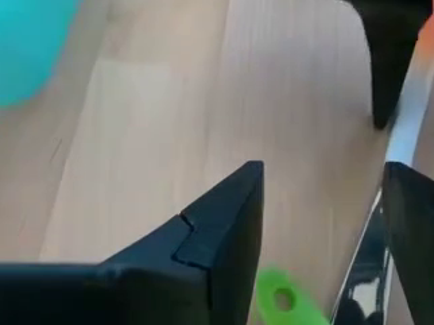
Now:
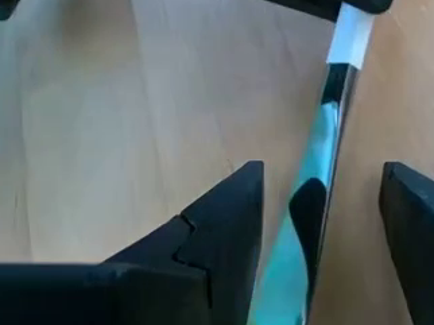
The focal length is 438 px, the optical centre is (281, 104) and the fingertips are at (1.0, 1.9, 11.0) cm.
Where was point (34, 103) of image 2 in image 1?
[106, 70]
